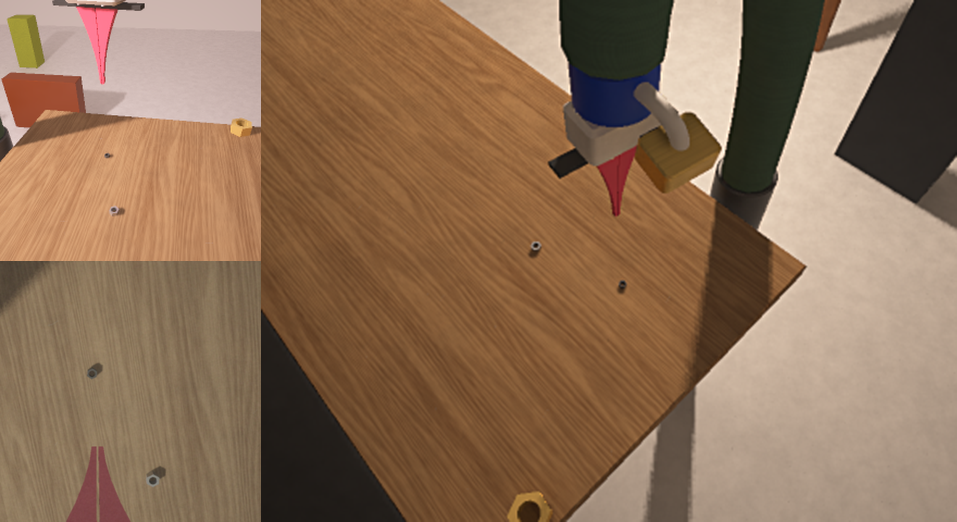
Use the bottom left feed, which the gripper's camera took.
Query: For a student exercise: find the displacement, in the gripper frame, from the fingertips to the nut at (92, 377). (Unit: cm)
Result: 0.4 centimetres to the left, 0.3 centimetres up, 15.1 centimetres forward
